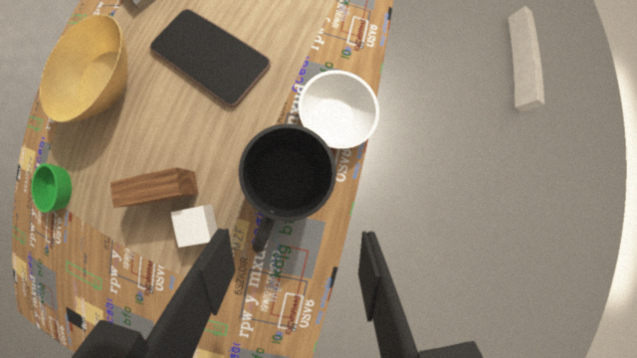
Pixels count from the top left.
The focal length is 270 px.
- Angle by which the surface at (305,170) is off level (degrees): 1
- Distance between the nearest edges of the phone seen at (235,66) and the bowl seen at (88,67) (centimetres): 3
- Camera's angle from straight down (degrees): 9
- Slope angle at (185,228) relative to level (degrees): 0
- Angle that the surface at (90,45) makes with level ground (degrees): 64
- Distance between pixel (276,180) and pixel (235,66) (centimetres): 14
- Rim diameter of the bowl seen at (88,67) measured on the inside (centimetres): 13
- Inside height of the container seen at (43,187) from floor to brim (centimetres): 3
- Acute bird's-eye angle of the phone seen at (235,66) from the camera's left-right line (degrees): 36
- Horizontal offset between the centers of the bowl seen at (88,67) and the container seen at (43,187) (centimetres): 15
